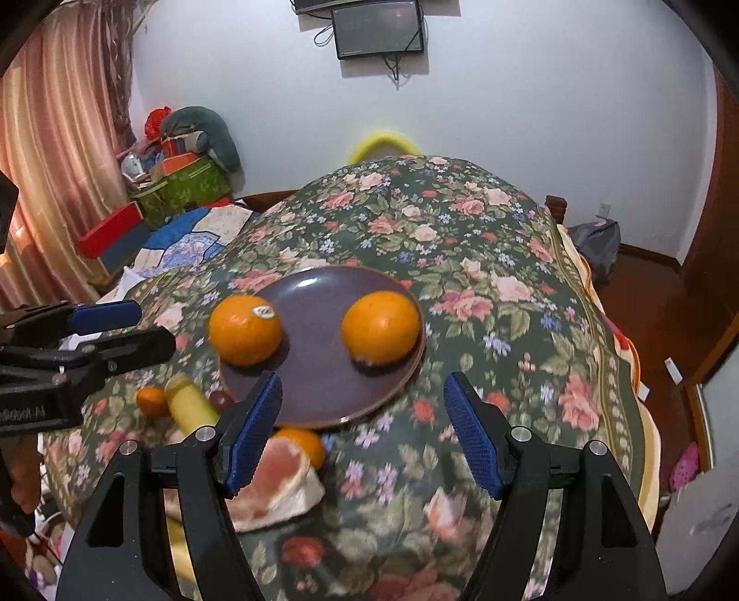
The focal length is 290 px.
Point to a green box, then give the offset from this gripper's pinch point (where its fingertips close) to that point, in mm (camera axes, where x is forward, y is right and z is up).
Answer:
(194, 185), offset (1169, -931, 712)

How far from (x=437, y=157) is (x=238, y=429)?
0.678 m

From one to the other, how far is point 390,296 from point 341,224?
267mm

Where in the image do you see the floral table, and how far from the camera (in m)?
(485, 301), 0.290 m

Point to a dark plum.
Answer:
(222,400)

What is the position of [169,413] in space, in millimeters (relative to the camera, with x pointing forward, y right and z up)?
(211, -181, -100)

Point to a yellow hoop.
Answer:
[384, 141]

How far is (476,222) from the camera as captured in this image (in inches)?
16.85

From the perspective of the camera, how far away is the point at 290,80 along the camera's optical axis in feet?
3.591

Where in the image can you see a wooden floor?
(656, 324)

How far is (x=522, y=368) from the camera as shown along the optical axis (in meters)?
0.230

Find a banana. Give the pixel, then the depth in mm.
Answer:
[190, 405], 192 mm

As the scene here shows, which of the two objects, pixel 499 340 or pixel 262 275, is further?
pixel 262 275

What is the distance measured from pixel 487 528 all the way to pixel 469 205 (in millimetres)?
491

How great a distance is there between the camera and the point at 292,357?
25.8 centimetres

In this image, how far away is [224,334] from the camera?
0.223 m

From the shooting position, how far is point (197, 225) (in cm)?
90.6

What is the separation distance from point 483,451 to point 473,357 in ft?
0.576

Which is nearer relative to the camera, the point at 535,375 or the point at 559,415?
the point at 559,415

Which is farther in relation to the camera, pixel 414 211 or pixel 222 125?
pixel 222 125

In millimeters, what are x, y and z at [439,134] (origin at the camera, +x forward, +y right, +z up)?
(1170, 382, 836)

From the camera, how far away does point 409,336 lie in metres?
0.214

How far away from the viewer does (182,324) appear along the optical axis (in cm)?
29.3
